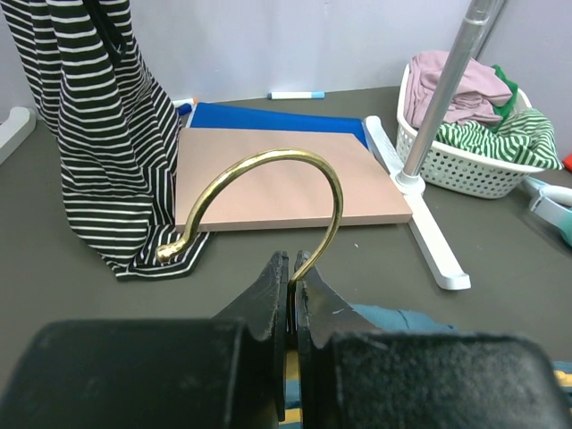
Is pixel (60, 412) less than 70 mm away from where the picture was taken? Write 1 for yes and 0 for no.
1
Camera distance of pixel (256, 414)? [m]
Pixel (256, 414) sits about 0.055 m away.
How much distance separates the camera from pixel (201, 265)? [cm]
Looks like 40.9 cm.
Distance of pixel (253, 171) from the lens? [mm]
It's roughly 485 mm from the lens.
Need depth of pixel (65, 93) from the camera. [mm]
Somewhere near 273 mm.
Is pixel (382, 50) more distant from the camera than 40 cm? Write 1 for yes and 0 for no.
1
